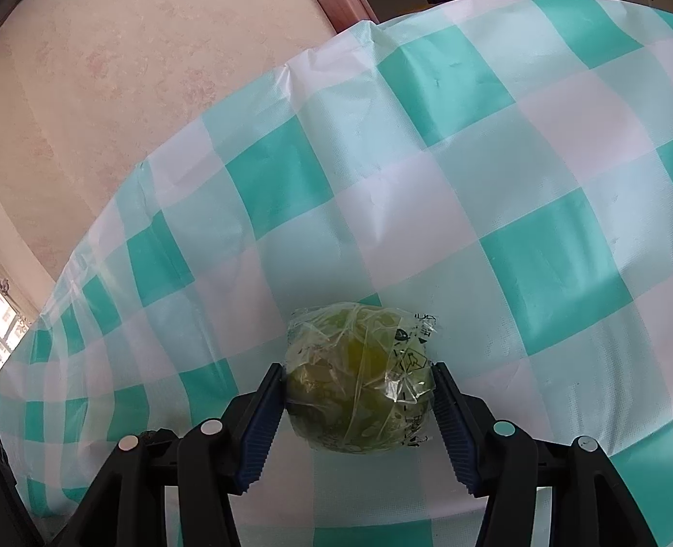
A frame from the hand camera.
(1) What is the depth value of point (205, 127)?
A: 32 centimetres B: 17 centimetres
Solution: B: 17 centimetres
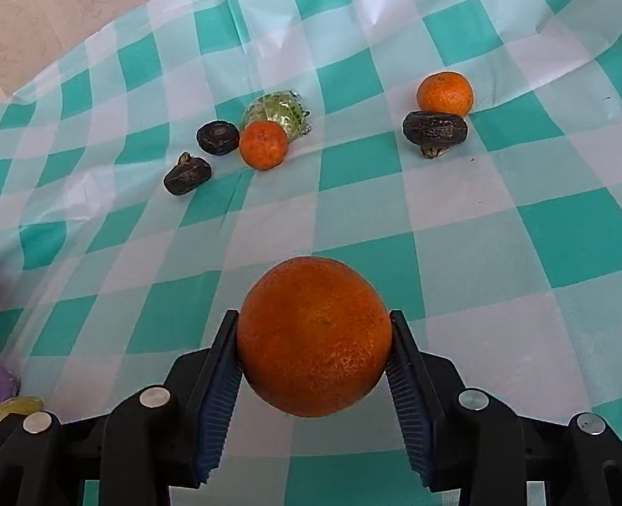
(2) What is the depth value of point (506, 339)?
A: 23 centimetres B: 37 centimetres C: 9 centimetres D: 15 centimetres
Solution: D: 15 centimetres
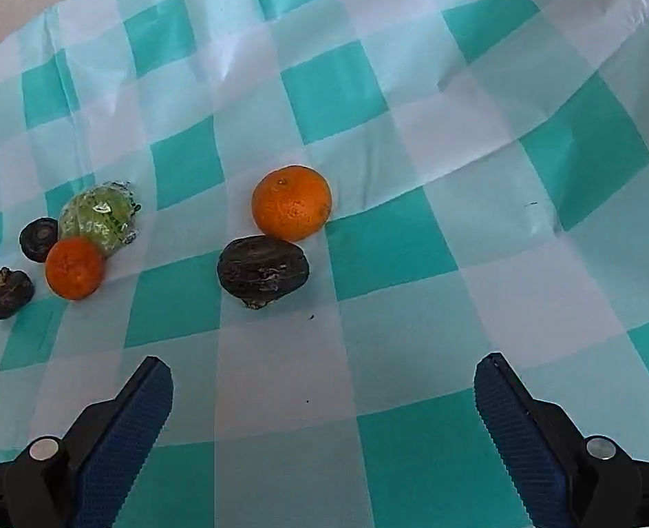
(3) What is the depth value of point (442, 134)?
A: 11 centimetres B: 22 centimetres C: 5 centimetres D: 46 centimetres
Solution: B: 22 centimetres
